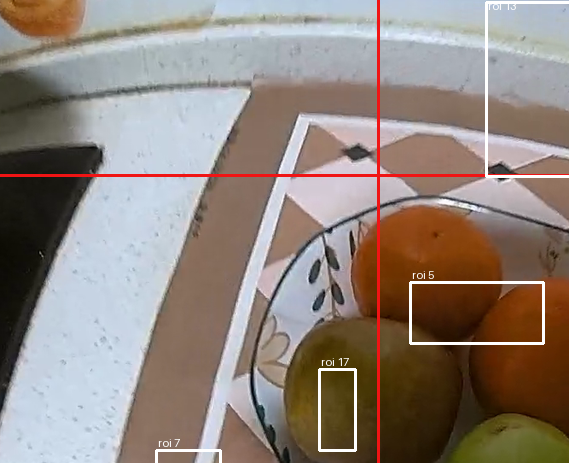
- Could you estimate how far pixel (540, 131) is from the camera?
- 29.7 centimetres.
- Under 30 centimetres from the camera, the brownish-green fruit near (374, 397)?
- Yes.
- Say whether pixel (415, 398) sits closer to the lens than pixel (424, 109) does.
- Yes.
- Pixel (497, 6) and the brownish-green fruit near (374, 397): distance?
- 24.1 centimetres.
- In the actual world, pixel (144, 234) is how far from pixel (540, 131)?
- 24.7 centimetres.
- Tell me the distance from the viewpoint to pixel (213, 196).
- 30.7 centimetres.
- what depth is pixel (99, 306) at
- 28.4 centimetres.
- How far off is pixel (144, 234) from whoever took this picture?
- 30.5 centimetres.
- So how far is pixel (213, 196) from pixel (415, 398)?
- 18.5 centimetres.
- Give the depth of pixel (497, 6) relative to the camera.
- 27.3 centimetres.
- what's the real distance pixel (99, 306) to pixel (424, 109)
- 22.6 centimetres.
